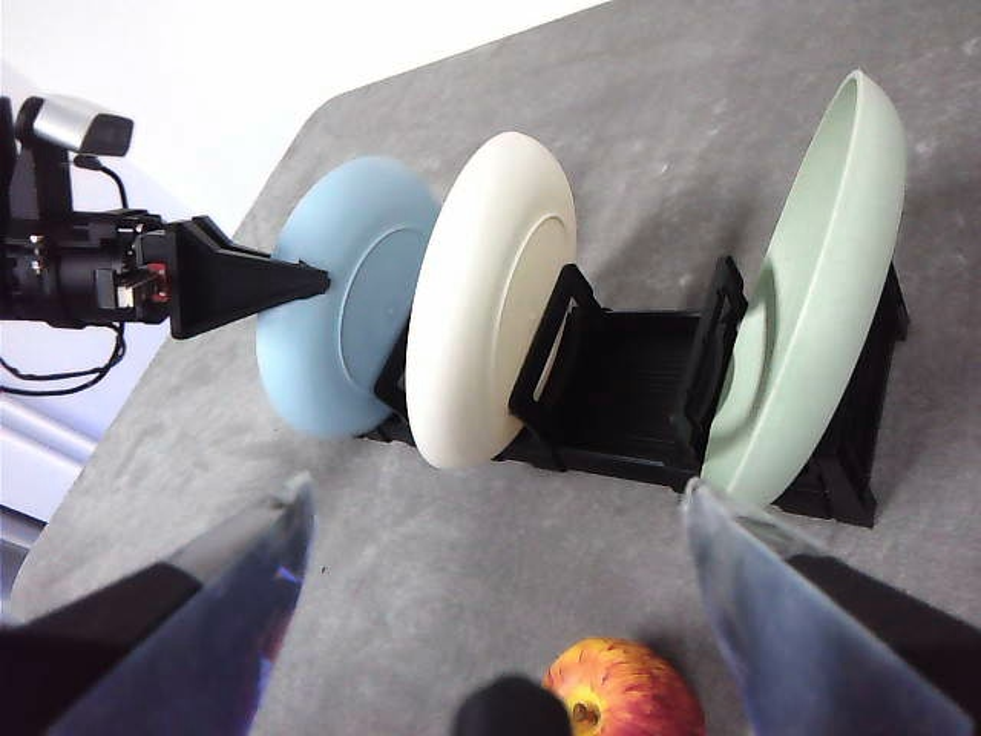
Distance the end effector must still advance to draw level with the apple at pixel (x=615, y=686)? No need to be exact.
Approx. 4in
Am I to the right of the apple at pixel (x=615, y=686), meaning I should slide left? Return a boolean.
False
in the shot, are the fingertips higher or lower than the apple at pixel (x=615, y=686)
Higher
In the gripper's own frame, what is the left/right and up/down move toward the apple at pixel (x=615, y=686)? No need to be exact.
Right: 2in; down: 6in
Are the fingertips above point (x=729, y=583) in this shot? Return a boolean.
True
